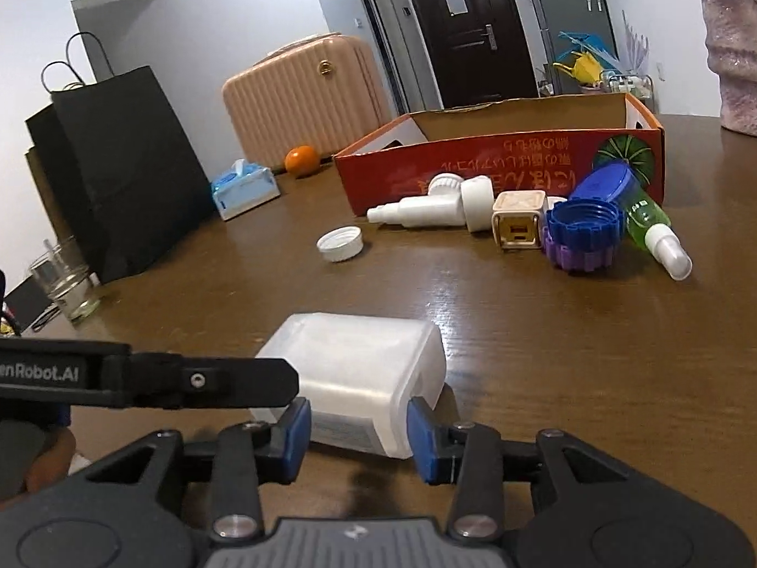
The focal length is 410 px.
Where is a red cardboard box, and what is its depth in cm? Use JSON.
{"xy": [500, 161], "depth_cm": 33.1}
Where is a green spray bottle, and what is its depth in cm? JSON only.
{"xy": [651, 221], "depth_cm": 22.0}
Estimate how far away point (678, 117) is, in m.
0.49
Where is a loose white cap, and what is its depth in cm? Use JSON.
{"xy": [340, 243], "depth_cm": 35.5}
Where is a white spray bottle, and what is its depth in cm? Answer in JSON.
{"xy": [423, 210], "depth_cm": 35.3}
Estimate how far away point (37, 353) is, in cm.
8.8
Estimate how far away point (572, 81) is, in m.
2.32
